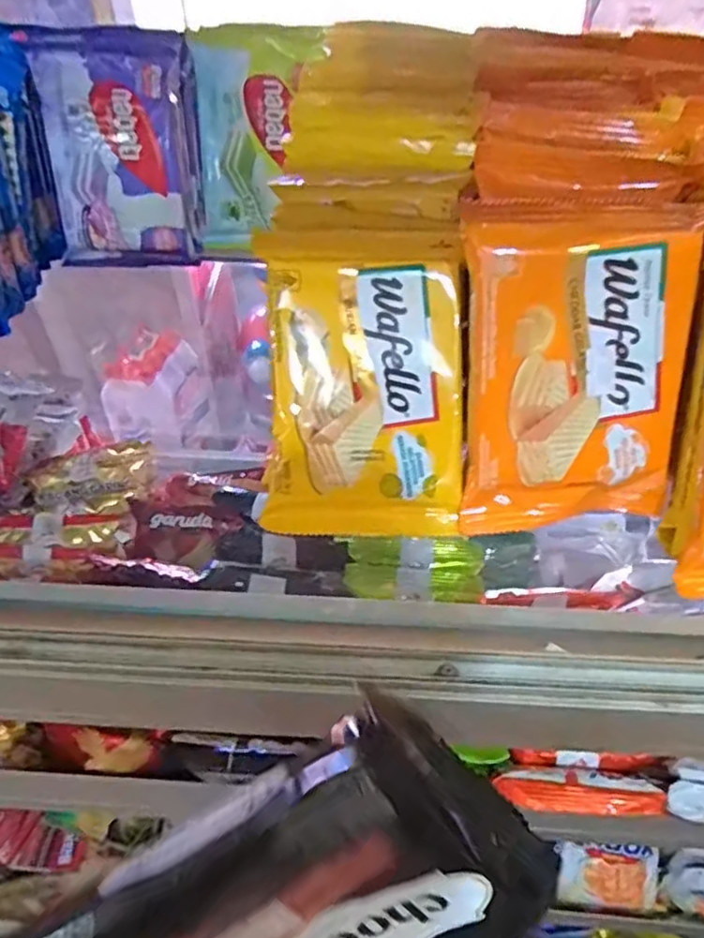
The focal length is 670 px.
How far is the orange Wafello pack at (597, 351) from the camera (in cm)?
29.3
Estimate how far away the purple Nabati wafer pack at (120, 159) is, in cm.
46.8
